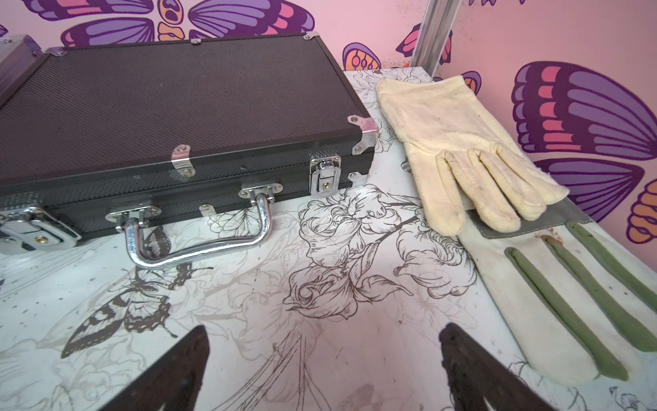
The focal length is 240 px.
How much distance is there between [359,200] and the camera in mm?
229

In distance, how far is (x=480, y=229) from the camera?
207 mm

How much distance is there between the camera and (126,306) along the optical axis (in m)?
0.16

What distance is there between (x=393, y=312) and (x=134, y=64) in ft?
1.07

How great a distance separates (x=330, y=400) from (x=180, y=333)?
103 millimetres

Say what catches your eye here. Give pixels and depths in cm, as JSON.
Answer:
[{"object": "cream glove", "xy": [449, 143], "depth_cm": 24.9}, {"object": "bare table", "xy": [249, 307], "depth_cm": 16.6}, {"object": "medium black case", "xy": [175, 106], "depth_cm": 20.0}]

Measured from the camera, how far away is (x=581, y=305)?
6.54 inches

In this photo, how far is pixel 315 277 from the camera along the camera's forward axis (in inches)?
7.15

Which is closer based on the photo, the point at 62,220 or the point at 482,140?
the point at 62,220

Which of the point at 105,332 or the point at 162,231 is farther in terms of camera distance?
the point at 162,231

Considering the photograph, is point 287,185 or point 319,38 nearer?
point 287,185

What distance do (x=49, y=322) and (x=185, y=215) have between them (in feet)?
0.33

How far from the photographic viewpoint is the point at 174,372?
74 mm

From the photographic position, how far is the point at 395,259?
0.636ft

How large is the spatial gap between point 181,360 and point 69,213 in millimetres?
168

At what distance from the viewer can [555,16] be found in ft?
0.80

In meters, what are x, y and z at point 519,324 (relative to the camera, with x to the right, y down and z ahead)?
(0.131, 0.076, 0.165)

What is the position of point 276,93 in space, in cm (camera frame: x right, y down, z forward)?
(-4.9, -9.7, 21.8)
